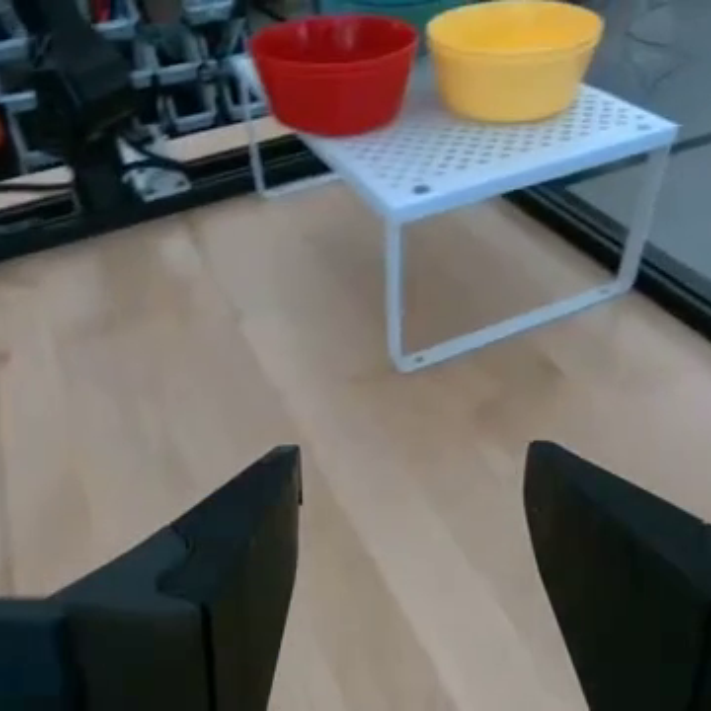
Is the yellow mini bowl near (498, 52) most distant from the left or right edge of the photo?
A) left B) right
A)

If each half of the frame held a separate inventory, which half's inventory, right or left, would be missing the yellow mini bowl near (498, 52)?
A) left B) right
A)

